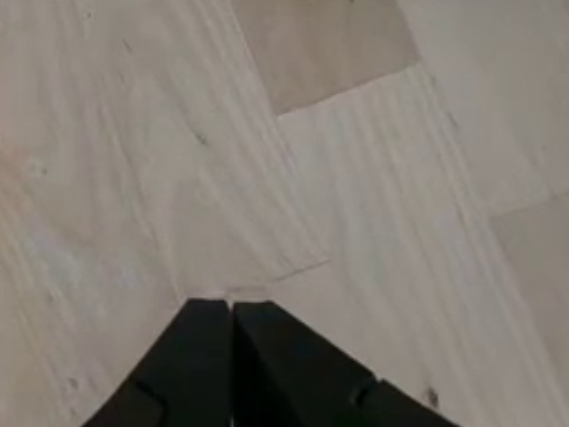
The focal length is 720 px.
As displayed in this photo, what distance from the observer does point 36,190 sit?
21.1 centimetres

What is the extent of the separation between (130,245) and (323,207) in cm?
5.9

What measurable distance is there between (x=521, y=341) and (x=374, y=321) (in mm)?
41

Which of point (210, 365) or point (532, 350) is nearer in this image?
point (210, 365)

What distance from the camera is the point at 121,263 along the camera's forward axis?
0.211 metres

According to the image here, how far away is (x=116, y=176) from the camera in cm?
21.4

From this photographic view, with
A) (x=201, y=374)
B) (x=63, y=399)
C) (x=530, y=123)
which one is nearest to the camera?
(x=201, y=374)

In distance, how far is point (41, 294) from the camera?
0.679 feet

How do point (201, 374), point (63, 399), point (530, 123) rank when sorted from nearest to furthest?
point (201, 374)
point (63, 399)
point (530, 123)

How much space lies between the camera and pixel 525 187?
8.92 inches

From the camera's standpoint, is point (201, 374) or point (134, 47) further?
point (134, 47)

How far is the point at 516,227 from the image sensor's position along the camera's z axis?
225mm

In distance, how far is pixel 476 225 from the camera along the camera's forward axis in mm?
223

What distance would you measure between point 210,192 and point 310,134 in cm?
3.5

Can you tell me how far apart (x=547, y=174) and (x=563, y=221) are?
0.56 inches

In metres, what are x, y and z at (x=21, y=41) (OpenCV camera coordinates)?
(-0.083, -0.055, 0.217)

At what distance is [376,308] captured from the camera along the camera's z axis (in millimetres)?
217

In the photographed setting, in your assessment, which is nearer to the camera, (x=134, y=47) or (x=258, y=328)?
(x=258, y=328)

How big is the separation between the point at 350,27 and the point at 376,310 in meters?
0.086

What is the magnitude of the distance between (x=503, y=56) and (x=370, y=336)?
94mm

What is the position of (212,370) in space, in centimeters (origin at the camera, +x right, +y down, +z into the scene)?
(-0.8, 1.7, 7.8)

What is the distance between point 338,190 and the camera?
8.69 inches

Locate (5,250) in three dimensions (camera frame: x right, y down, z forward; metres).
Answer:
(-0.084, 0.011, 0.207)
